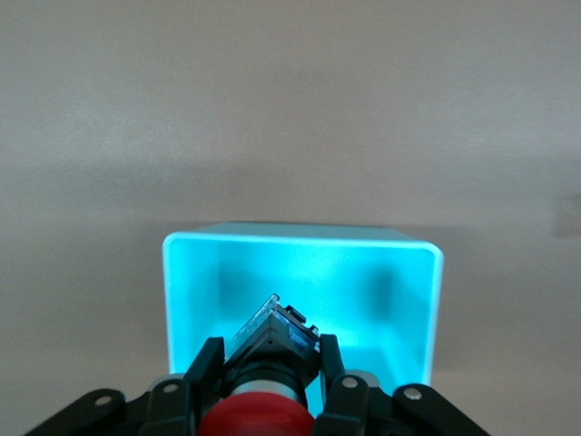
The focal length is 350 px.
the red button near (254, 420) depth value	4 inches
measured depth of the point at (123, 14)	9 inches
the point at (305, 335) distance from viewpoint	6 inches
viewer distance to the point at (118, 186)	10 inches
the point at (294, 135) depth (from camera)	9 inches
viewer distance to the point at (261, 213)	10 inches
